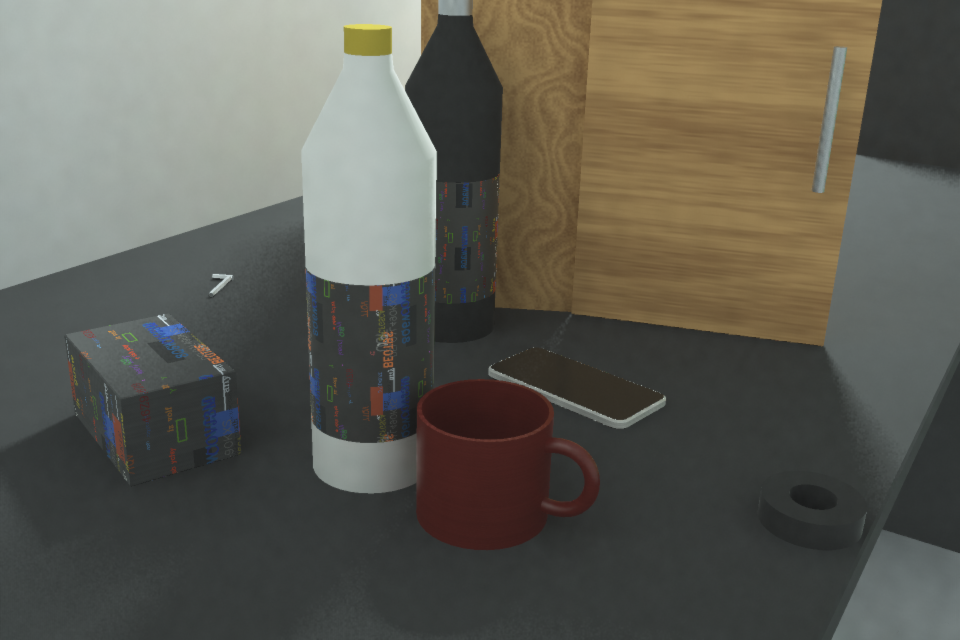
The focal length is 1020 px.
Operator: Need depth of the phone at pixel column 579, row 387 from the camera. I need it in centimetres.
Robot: 86.0 centimeters.
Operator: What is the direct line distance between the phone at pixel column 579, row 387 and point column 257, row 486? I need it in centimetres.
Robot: 28.7 centimeters.
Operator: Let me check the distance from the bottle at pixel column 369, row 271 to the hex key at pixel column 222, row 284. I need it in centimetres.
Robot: 47.1 centimeters.
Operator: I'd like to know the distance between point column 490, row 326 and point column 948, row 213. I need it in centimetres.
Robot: 81.3 centimeters.
